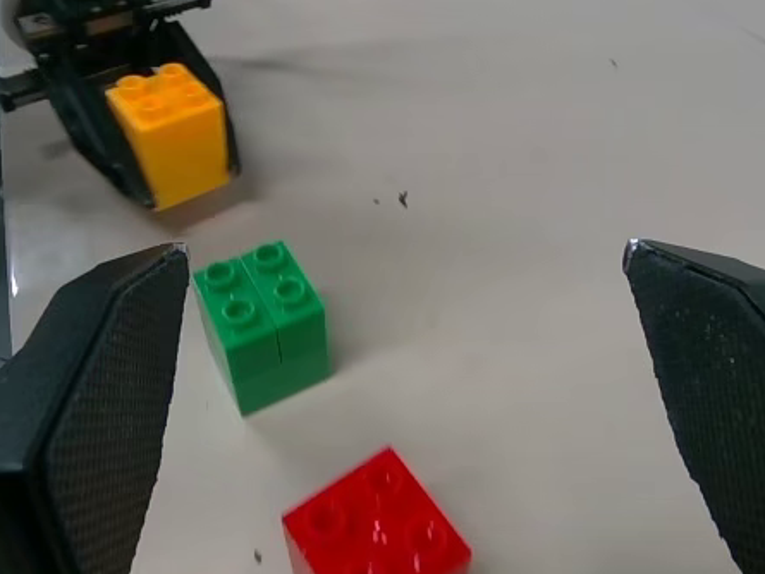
Q1. which direction in depth does the red cube at (370, 542) travel to get to the yellow cube at (167, 112): farther from the camera or closer to it?
A1. farther

Q2. Which horizontal direction in the frame leads the red cube at (370, 542) to the yellow cube at (167, 112)?
A2. left

Q3. is a 79 millimetres opening between the fingers wide enough for the yellow cube at (167, 112)? Yes or no?
A3. Yes.

Q4. Against the yellow cube at (167, 112), is the red cube at (370, 542) down or up in the picture?
A4. down

